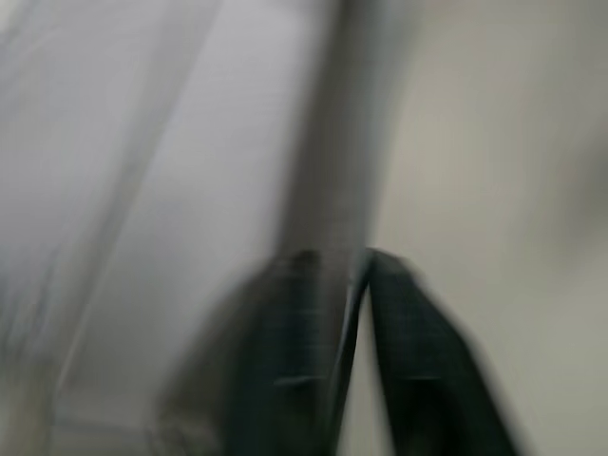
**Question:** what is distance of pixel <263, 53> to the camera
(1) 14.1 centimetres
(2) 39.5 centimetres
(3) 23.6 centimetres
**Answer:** (1)

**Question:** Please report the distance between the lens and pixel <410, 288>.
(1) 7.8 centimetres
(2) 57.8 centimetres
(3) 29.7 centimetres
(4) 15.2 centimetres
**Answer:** (1)

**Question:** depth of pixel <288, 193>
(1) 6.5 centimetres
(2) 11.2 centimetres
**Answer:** (2)

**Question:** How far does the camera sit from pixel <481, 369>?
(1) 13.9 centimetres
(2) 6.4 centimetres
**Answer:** (2)

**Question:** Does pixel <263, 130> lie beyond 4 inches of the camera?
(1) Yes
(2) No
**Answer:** (1)

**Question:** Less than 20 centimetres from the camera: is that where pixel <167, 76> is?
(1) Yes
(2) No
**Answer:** (1)

